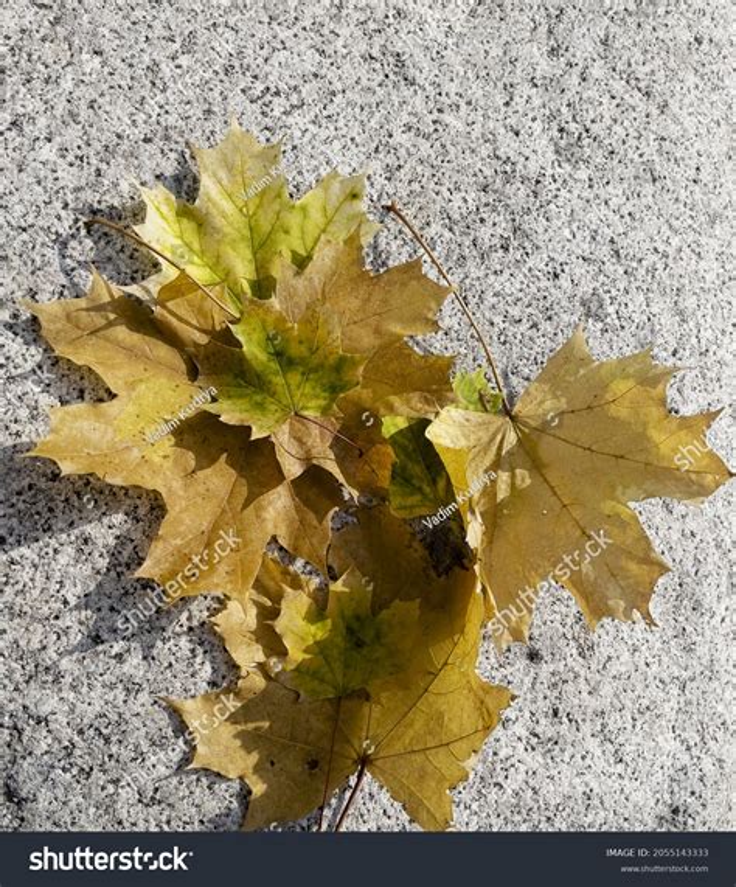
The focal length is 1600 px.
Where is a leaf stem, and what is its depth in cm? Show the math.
Pixel: (457, 295)
Edges: (392, 201), (510, 415)
Apparent span = sqrt((510 - 392)**2 + (415 - 201)**2) = 244 px
Physical span ~ 12.3 cm
Depth = focal length * physical span / apparent span = 1600 * 12.3 / 244 = 80.7 cm
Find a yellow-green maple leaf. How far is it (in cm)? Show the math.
Pixel: (364, 726)
Edges: (193, 766), (503, 688)
Apparent span = sqrt((503 - 193)**2 + (766 - 688)**2) = 320 px
Physical span ~ 15.3 cm
Depth = focal length * physical span / apparent span = 1600 * 15.3 / 320 = 76.5 cm
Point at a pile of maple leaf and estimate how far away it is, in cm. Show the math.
Pixel: (359, 462)
Edges: (148, 194), (508, 698)
Apparent span = sqrt((508 - 148)**2 + (698 - 194)**2) = 619 px
Physical span ~ 29.3 cm
Depth = focal length * physical span / apparent span = 1600 * 29.3 / 619 = 75.7 cm
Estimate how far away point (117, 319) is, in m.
0.736
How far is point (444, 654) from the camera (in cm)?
76.8
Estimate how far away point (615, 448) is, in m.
0.763
